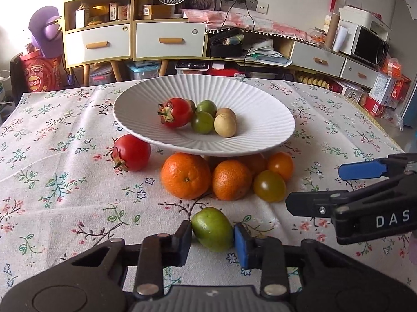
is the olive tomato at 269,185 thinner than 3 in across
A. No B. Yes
B
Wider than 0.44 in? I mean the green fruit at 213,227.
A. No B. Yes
B
